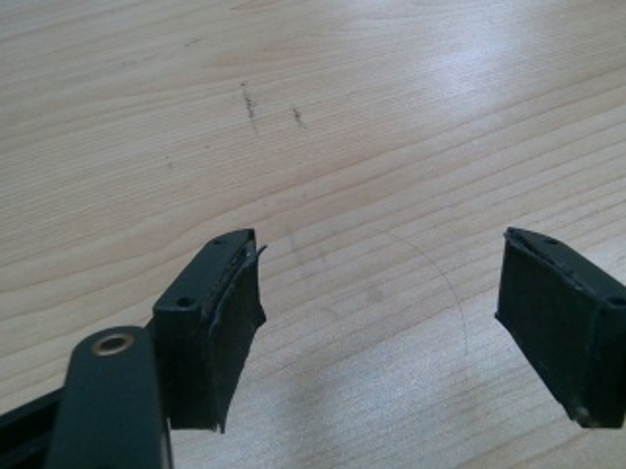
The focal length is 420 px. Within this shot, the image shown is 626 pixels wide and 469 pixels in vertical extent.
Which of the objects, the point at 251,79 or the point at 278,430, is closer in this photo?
the point at 278,430

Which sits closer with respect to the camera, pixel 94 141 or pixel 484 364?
pixel 484 364

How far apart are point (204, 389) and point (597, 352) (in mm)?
67

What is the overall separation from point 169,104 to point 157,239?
8.6 centimetres

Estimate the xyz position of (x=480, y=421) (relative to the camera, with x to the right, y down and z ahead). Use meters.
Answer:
(0.048, 0.054, 0.120)

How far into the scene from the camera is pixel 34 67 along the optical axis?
264 millimetres

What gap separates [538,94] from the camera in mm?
190

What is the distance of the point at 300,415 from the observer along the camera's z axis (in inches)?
5.07

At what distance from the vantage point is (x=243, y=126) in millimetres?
207

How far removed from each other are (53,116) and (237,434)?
200 millimetres

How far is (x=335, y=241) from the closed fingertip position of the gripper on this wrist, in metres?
0.05

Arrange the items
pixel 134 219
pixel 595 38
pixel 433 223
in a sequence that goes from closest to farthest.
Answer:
pixel 433 223, pixel 134 219, pixel 595 38

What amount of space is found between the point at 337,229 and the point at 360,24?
143 millimetres

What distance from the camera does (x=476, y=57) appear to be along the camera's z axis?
211 millimetres

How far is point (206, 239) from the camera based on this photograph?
0.17 m

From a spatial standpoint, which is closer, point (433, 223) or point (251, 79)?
point (433, 223)

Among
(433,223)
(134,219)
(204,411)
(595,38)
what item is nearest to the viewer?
(204,411)

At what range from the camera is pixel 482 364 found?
0.13 meters

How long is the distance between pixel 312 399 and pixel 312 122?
0.13 m

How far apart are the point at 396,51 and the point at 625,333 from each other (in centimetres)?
19.3

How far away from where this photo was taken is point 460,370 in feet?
0.42

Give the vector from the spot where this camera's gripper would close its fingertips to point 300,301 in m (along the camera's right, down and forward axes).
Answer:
(-0.021, 0.017, 0.039)

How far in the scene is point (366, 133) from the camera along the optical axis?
0.629 ft

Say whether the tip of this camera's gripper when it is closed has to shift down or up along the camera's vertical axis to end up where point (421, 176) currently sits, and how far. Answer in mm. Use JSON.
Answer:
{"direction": "up", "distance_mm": 30}

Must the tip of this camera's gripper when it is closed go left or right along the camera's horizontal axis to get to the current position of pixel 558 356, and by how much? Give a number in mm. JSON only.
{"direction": "right", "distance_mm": 31}

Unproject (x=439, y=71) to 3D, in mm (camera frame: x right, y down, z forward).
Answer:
(63, -82, 209)

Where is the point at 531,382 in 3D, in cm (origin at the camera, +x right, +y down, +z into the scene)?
(6.6, 4.4, 12.3)
